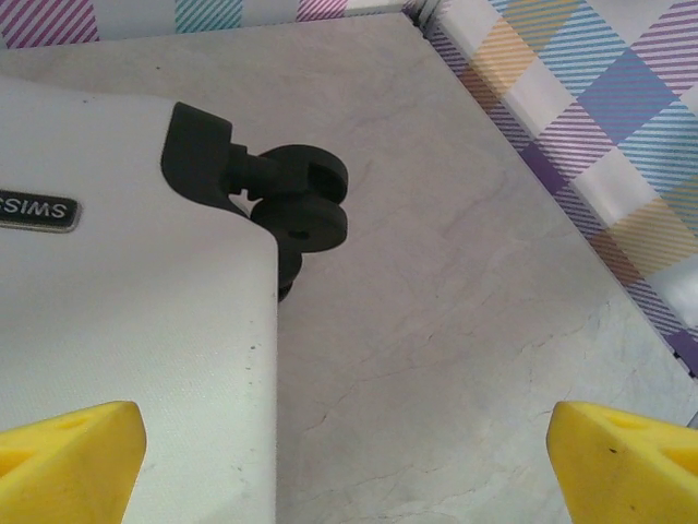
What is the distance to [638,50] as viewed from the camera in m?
0.53

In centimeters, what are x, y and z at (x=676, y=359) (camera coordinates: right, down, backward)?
(43.6, 12.6, -55.3)

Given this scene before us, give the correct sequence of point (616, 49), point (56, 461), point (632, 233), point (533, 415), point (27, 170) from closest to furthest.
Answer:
point (56, 461), point (27, 170), point (533, 415), point (616, 49), point (632, 233)

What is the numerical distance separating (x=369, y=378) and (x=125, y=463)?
32.7 centimetres

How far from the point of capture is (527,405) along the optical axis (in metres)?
0.44

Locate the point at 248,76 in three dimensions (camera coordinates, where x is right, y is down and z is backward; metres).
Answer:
(-0.115, -0.227, -0.518)

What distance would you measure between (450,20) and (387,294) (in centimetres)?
53.6

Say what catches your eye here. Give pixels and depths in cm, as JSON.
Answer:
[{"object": "white shell", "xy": [132, 329], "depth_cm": 14.8}, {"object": "black wheel", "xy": [300, 201], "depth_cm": 20.4}]

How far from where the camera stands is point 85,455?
0.241 feet

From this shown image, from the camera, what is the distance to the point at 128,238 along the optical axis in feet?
0.53

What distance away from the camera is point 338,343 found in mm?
404

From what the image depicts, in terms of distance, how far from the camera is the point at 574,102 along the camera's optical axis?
611 mm

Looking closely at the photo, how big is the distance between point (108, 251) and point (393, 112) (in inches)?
19.27

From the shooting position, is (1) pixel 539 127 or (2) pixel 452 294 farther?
(1) pixel 539 127

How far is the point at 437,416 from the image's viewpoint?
0.41 metres

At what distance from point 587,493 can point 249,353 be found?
112 mm

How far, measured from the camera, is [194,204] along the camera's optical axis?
0.18 metres

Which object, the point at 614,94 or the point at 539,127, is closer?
the point at 614,94
